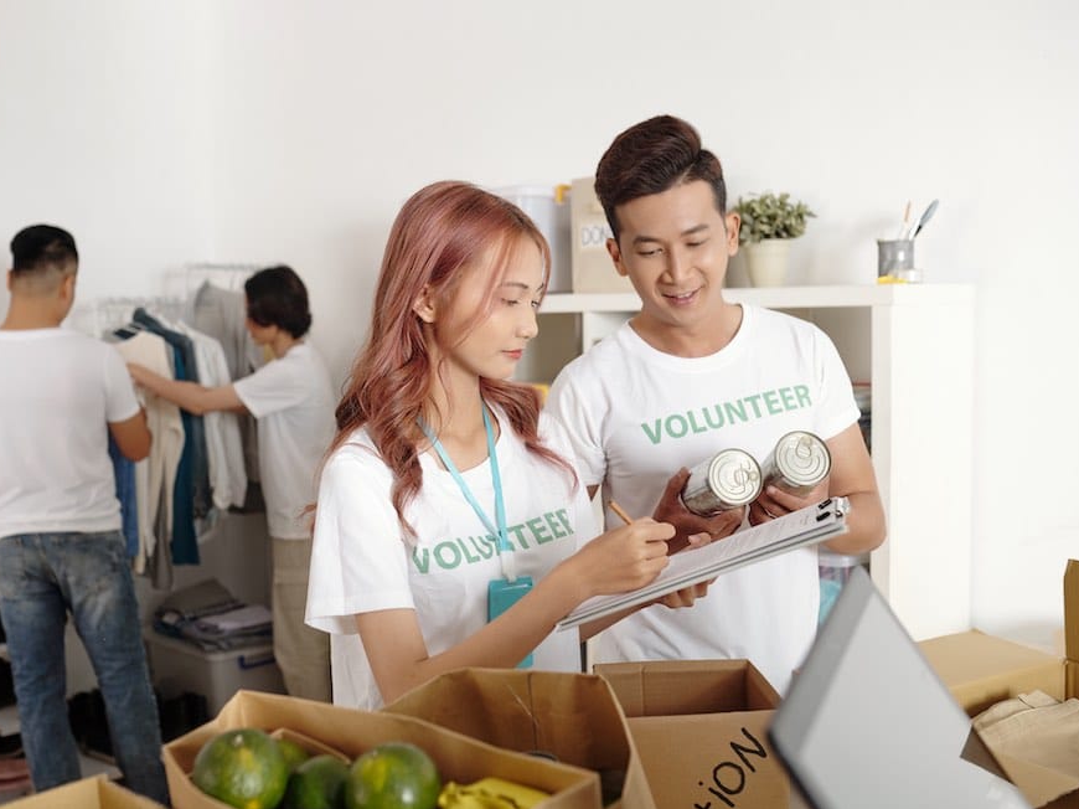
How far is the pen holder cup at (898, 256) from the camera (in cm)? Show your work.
Endpoints: (896, 238), (896, 279)
Physical size ≈ 9.0 cm
Apparent size = 279 - 238 = 41 px
Focal length ≈ 1120 px
Depth = focal length × physical size / apparent size = 1120 × 9.0 / 41 = 245.9 cm
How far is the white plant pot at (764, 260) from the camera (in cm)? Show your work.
Endpoints: (742, 249), (791, 249)
Physical size ≈ 11.6 cm
Apparent size = 791 - 742 = 49 px
Depth = focal length × physical size / apparent size = 1120 × 11.6 / 49 = 265.1 cm
